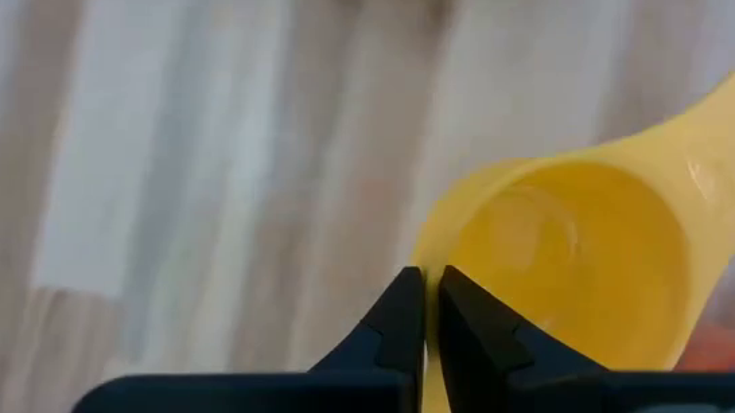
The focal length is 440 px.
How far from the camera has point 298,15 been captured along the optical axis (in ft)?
0.701

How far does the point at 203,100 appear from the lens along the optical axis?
0.212 meters

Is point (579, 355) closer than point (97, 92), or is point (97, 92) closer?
point (579, 355)

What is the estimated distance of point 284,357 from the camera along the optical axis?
8.50 inches

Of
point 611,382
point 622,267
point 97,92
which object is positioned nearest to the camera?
point 611,382

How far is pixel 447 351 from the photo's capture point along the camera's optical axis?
0.290 ft

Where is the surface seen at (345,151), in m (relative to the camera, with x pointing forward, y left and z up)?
(0.216, 0.011, 0.027)

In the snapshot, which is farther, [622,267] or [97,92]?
[97,92]

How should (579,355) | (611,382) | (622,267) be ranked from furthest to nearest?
(622,267) → (579,355) → (611,382)

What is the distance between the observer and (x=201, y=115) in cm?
21.2

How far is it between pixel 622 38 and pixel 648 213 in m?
0.145

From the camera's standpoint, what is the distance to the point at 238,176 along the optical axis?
214 millimetres

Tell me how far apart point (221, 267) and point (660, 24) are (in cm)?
25.8

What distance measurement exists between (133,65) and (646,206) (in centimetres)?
22.0

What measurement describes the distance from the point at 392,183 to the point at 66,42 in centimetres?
16.6

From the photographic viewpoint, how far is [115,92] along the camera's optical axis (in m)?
0.210

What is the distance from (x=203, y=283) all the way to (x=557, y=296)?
0.160 meters

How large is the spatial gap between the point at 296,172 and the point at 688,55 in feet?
0.705

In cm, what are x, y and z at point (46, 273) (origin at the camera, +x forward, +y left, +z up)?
(21.0, 15.1, -3.2)

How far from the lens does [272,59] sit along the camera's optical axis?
21.3cm

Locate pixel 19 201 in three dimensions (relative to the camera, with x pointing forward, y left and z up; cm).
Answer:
(20.9, 16.2, 0.2)

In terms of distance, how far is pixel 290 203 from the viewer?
215 mm

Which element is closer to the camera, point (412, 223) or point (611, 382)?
point (611, 382)
